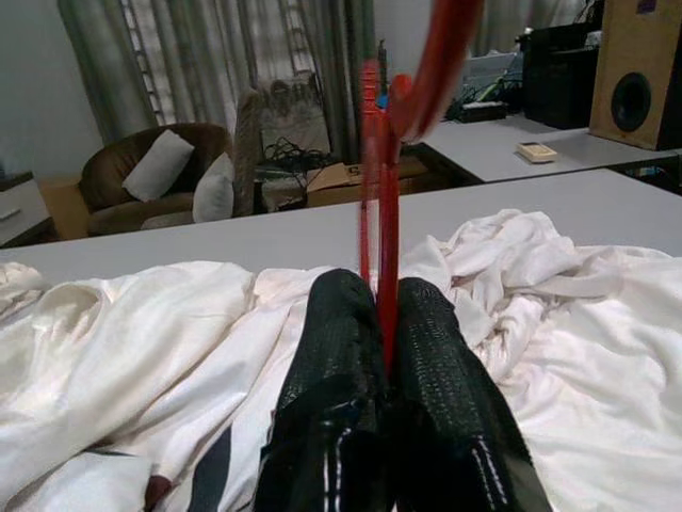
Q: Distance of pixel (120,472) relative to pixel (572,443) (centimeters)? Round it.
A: 27 centimeters
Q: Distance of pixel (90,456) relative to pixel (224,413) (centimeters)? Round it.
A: 8 centimeters
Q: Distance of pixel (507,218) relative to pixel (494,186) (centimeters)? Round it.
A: 26 centimeters
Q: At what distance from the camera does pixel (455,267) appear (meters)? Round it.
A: 0.44 meters
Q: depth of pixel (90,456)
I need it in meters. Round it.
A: 0.26 meters
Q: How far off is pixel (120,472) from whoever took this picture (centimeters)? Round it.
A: 25 centimeters
